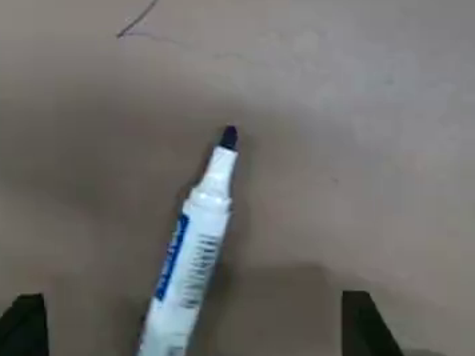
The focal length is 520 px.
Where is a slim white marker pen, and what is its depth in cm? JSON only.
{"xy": [179, 307], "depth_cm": 16.2}
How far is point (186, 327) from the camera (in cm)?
16.3
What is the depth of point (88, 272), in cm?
17.2
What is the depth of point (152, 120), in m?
0.170
